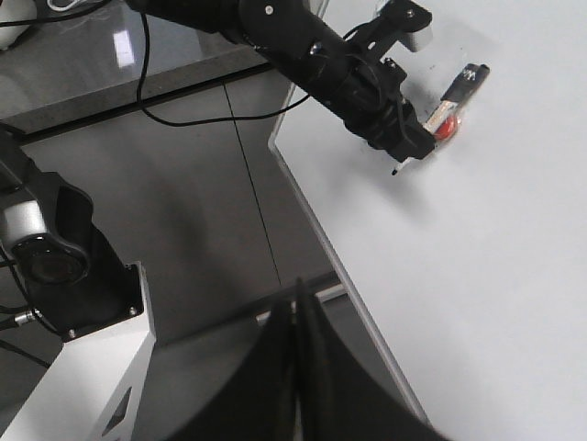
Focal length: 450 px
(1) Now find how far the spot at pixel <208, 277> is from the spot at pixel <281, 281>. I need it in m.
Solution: 0.213 m.
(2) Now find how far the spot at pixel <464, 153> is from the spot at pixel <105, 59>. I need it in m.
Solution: 0.649 m.
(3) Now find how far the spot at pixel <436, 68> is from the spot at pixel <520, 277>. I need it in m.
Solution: 0.247 m.
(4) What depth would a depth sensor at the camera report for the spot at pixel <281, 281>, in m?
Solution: 1.277 m.
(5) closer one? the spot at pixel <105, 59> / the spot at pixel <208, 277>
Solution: The spot at pixel <105, 59>.
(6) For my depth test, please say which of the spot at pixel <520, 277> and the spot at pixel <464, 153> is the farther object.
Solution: The spot at pixel <464, 153>.
